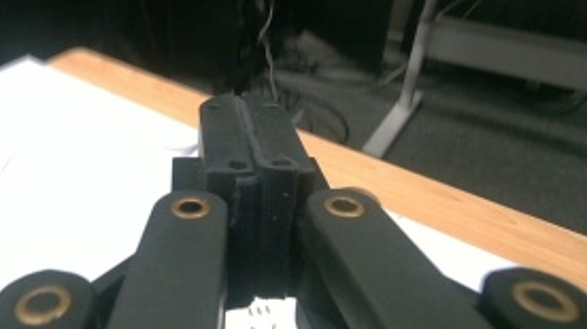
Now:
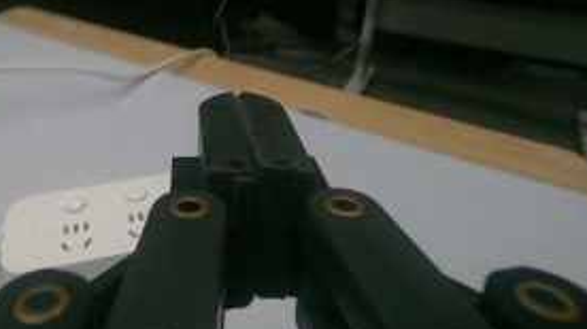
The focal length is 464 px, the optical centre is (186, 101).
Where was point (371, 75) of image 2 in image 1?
[417, 101]
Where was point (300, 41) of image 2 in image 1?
[345, 62]
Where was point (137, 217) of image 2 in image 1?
hidden
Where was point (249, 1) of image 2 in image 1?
[294, 19]
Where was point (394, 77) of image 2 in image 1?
[442, 104]
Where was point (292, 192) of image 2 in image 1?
on the gripper
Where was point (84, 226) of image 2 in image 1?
hidden
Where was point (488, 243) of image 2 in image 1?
out of view
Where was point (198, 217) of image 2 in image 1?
on the gripper
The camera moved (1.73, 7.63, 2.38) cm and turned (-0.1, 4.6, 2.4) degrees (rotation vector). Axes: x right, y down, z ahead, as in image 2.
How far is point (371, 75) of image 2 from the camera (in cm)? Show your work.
Same point in image 1: (417, 101)
Lens distortion: small
With the camera's turn undone = (417, 101) rotated by (0.1, -4.6, -2.4) degrees = (372, 92)
Parallax in y = 92 − 75 = 17 px
Pixels from centre = 92 − 101 = -9 px
Depth = (focal length × move down − pixels from centre × move ahead) / parallax = (464 × 7.63 − (-9) × 2.38) / 17 = (3540.32 − (-21.42)) / 17 = 3561.74 / 17 = 209.5 cm
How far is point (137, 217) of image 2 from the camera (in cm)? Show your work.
Same point in image 1: hidden, so can't triangulate
Depth by eye ≈ 31.0 cm
